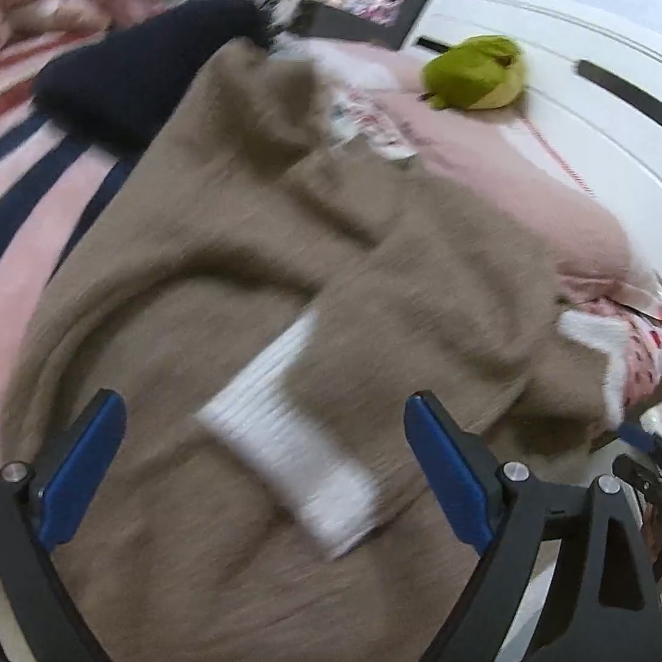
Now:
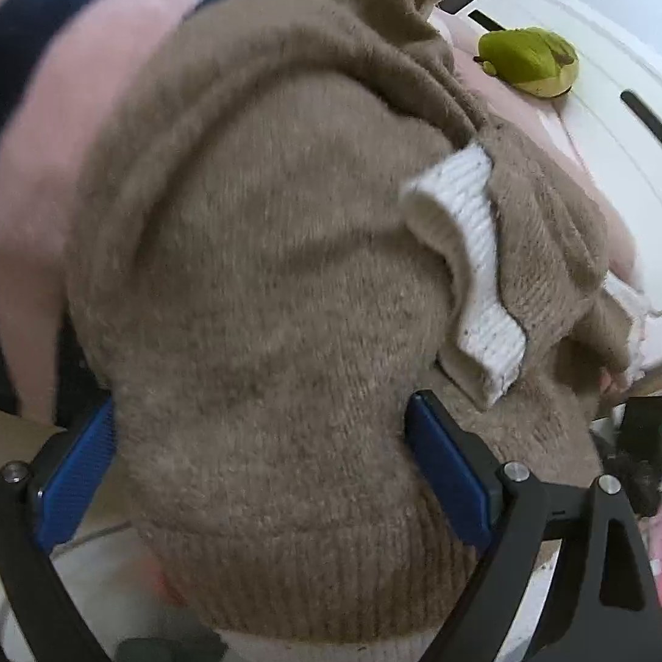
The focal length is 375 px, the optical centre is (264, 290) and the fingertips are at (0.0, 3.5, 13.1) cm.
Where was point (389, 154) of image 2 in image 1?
[221, 353]
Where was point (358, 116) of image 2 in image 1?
[183, 333]
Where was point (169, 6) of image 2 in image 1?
[35, 277]
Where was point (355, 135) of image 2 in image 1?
[177, 356]
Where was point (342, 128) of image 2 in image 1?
[162, 357]
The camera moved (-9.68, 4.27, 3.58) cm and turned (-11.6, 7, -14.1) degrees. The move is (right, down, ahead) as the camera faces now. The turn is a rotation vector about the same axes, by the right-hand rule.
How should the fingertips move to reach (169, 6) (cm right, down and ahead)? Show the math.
Match in image 1: (35, 277)
Lens distortion: too large to triangulate
Depth by eye: about 11.7 cm
Right of the camera: about -3.9 cm
Down from the camera: about -11.6 cm
From the fingertips = (right, down, depth) - fingertips = (-3.9, -11.6, 11.7) - (0.0, 3.5, 13.1) = (-3.9, -15.1, -1.4) cm
If I closed now, would that point be between the fingertips? no
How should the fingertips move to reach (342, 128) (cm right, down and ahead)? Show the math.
Match in image 1: (162, 357)
Lens distortion: large, but it mostly cancels out here
Corrected for the turn = (162, 357) rotated by (11.6, -7, 14.1) degrees = (108, 249)
Shift in x = 108 - 342 = -234 px
Pixels from centre = 108 - 264 = -156 px
Depth = (focal length * move right - pixels from centre * move ahead) / shift = (375 * (-9.68) - (-156) * 3.58) / (-234) = (-3630 - (-558.48)) / (-234) = -3071.52 / (-234) = 13.1 cm
Right of the camera: about 3.0 cm
Down from the camera: about -6.2 cm
From the fingertips = (right, down, depth) - fingertips = (3.0, -6.2, 13.1) - (0.0, 3.5, 13.1) = (3.0, -9.7, 0.0) cm
If I closed now, would that point be between the fingertips? no
